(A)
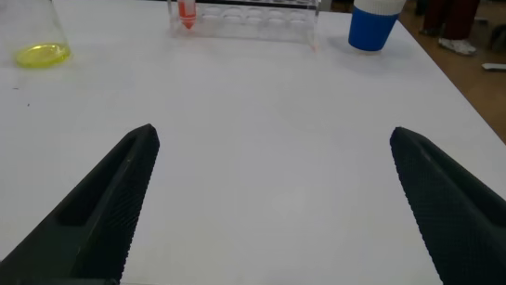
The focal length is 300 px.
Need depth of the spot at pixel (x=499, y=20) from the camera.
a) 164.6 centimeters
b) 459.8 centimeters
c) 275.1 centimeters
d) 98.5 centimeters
c
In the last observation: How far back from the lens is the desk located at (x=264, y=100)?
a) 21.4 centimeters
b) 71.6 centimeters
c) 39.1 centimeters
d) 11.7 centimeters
c
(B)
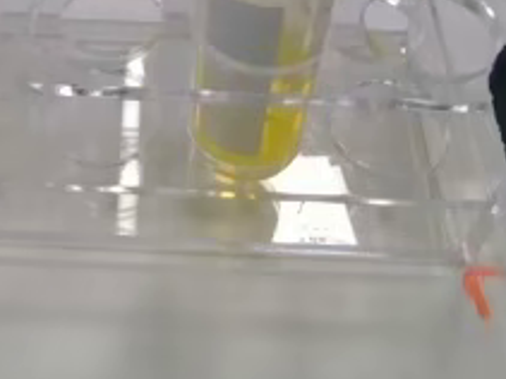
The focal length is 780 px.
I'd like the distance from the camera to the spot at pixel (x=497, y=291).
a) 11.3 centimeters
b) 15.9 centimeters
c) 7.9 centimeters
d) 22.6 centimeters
d
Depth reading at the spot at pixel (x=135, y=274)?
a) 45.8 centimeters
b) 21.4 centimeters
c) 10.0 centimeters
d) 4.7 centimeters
b
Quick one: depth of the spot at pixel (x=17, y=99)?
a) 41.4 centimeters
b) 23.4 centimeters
b
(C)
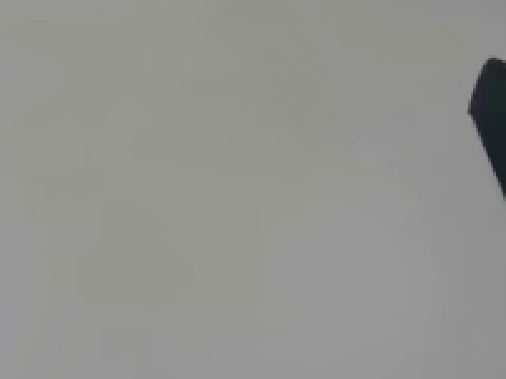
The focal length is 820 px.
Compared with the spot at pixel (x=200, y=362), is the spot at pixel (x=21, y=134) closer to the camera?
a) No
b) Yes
a
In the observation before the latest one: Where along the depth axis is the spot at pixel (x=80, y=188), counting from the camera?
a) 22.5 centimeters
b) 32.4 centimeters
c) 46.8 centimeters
a
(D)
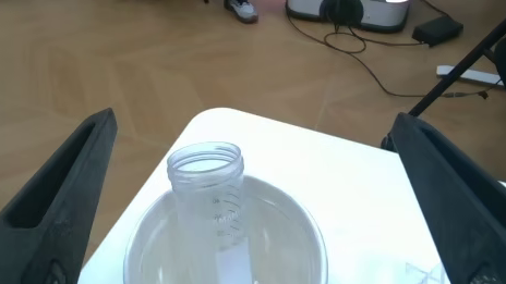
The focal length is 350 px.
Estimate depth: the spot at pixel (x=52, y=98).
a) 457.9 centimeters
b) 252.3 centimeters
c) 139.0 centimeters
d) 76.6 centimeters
c
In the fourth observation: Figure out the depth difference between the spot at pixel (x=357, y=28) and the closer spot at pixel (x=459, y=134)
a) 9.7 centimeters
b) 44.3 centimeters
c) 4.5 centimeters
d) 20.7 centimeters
b
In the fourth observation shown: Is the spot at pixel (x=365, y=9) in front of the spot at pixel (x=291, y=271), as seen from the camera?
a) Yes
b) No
b
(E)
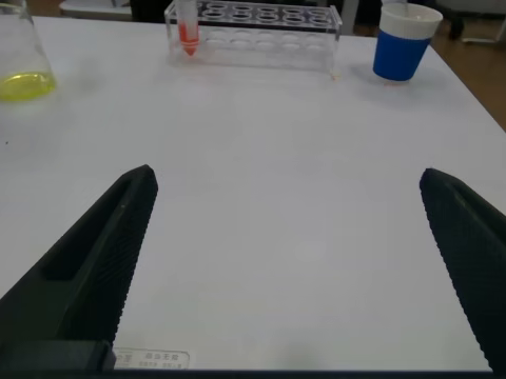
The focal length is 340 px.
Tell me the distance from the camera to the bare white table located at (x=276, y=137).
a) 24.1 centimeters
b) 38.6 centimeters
b
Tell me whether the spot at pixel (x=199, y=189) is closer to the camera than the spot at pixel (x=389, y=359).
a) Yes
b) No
b
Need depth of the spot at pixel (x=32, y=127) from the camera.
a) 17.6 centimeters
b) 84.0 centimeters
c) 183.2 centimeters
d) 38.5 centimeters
d
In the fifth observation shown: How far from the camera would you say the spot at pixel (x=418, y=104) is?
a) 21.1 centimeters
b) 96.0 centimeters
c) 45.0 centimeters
c
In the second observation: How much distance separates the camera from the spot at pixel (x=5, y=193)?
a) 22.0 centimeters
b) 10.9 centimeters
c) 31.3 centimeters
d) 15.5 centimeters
a
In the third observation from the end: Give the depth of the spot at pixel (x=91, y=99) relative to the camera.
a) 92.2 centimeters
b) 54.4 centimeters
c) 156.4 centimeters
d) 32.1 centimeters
d
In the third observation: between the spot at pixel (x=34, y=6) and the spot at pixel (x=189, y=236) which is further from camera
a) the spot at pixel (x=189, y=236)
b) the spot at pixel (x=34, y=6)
b
